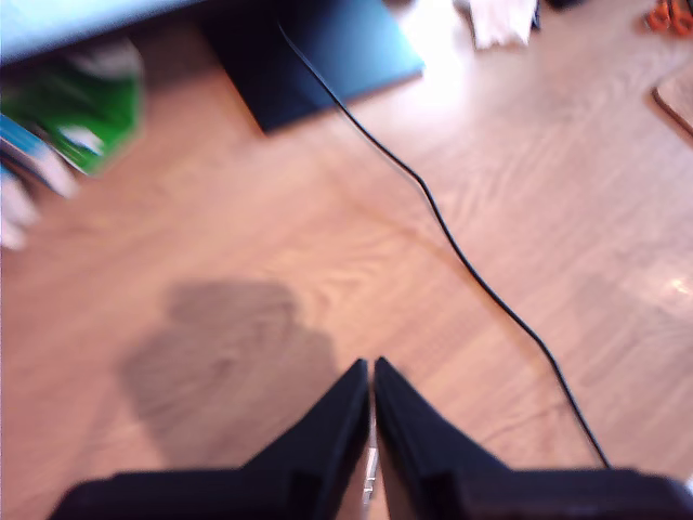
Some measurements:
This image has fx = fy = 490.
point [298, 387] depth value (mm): 372
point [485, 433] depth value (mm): 372
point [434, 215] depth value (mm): 439
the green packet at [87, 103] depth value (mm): 422
